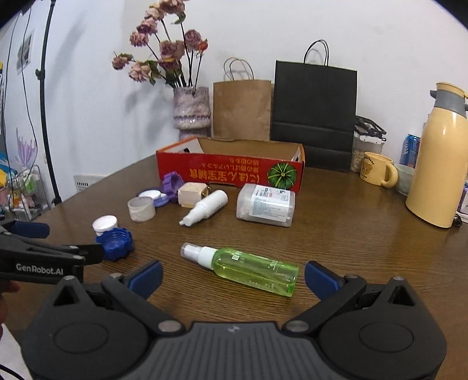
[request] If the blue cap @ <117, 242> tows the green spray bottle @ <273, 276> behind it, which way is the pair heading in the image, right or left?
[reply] left
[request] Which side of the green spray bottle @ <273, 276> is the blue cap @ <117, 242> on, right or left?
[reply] left
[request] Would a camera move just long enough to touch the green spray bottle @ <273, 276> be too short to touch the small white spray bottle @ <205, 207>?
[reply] yes
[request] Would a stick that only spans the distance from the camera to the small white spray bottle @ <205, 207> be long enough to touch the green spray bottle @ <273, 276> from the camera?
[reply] yes
